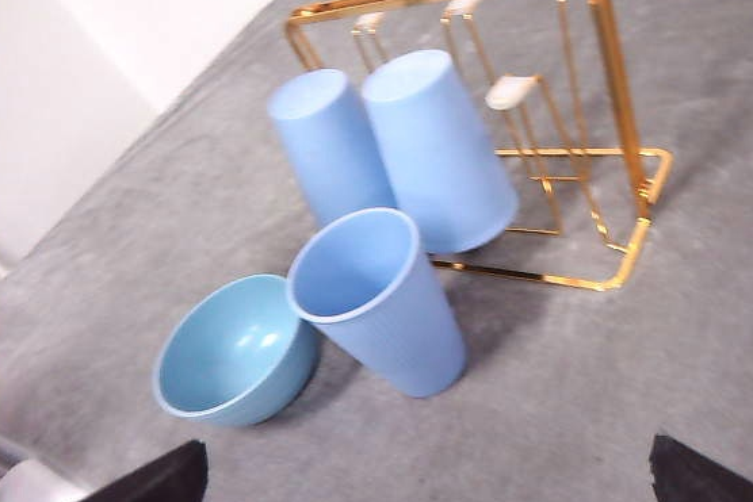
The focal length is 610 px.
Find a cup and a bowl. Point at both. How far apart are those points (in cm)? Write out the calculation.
Cup: at (362, 280), depth ~ 39.4 cm
Bowl: at (239, 357), depth ~ 47.9 cm
Offset across the image ~ 12.0 cm
Depth offset = 47.9 - 39.4 = 8.5 cm
Straight-line distance = sqrt(offset across the image**2 + depth offset**2) = sqrt(12.0**2 + 8.5**2) = 14.7 cm
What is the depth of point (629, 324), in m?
0.371
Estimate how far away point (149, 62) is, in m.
1.355
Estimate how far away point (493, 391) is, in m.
0.382
